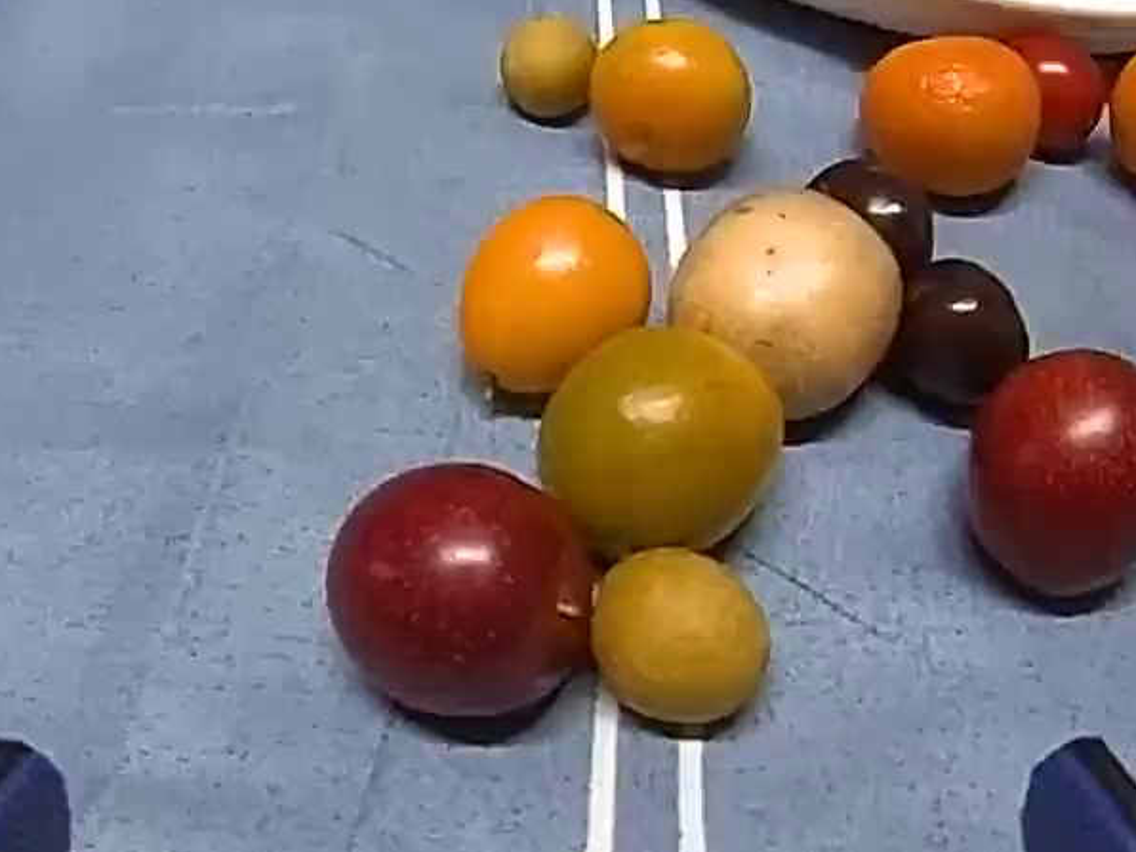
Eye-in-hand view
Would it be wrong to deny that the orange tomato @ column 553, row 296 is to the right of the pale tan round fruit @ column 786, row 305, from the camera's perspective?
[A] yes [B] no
B
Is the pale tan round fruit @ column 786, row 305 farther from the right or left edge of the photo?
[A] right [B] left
B
